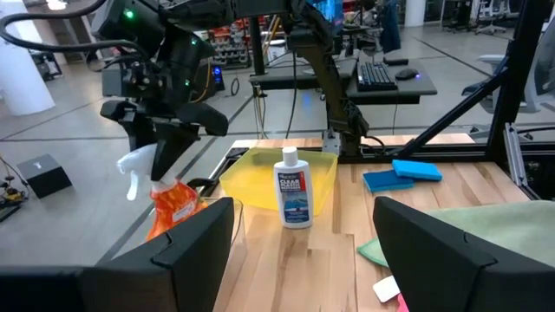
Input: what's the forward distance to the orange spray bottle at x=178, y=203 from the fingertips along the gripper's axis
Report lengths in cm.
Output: 25.6 cm
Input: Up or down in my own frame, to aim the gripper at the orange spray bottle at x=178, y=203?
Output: down
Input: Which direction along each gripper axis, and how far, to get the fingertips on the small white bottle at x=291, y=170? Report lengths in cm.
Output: right by 1.0 cm, down by 14.4 cm, forward by 38.8 cm
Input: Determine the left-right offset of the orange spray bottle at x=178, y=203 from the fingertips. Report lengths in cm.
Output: left by 15.6 cm
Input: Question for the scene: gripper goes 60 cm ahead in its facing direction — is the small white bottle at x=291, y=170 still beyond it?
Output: no
